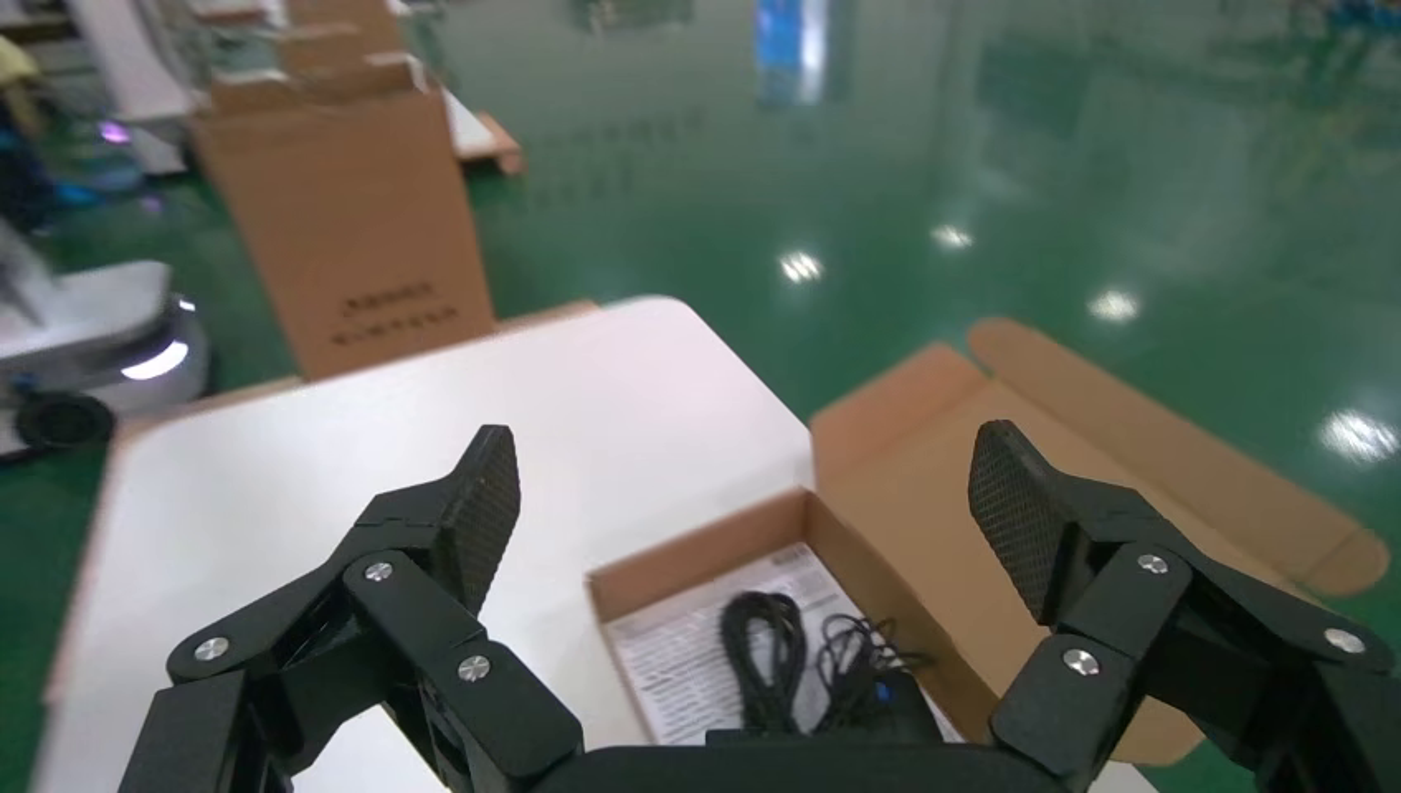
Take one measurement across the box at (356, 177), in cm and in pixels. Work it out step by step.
Physical size ≈ 41.7 cm
Edges: (232, 209), (453, 152)
Apparent size = √((453 − 232)² + (209 − 152)²) = 228 px
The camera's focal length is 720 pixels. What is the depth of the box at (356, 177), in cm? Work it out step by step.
Depth = focal length × physical size ÷ apparent size = 720 × 41.7 ÷ 228 = 131.7 cm
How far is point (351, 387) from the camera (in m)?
0.745
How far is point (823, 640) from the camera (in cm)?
46.3
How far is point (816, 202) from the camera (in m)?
3.012
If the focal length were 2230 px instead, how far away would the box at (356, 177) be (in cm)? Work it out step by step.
Depth = focal length × physical size ÷ apparent size = 2230 × 41.7 ÷ 228 = 407.9 cm
